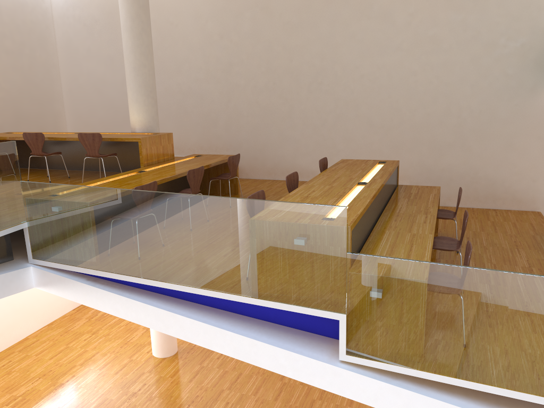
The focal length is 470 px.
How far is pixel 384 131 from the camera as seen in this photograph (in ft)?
24.6

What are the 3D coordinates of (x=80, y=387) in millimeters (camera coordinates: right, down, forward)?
(-3025, 2899, 7441)

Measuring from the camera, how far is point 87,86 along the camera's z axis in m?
9.31

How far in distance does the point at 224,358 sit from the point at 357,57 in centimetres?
535

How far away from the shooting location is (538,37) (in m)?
6.48

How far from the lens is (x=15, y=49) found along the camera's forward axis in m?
8.48

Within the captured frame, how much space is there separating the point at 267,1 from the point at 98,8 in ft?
11.2

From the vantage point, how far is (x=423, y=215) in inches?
183

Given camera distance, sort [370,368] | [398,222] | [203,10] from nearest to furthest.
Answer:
[370,368] → [398,222] → [203,10]

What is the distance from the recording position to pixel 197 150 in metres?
8.77

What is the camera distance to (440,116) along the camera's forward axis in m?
7.15

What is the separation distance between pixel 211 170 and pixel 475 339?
5.07 metres

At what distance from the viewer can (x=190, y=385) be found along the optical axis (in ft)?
23.5

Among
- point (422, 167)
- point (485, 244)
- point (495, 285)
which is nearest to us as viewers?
point (495, 285)

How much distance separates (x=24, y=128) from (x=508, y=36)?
8250 mm

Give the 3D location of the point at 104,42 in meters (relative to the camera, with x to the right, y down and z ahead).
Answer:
(-3.18, -3.07, 8.94)

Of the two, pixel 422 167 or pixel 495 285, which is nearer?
pixel 495 285

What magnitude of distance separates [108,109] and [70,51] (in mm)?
1367

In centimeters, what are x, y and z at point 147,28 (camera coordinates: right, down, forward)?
(-180, -254, 682)

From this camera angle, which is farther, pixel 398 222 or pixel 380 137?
pixel 380 137

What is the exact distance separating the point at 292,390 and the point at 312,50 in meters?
5.29

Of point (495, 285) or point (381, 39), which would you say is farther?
point (381, 39)

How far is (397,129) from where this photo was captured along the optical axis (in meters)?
7.42
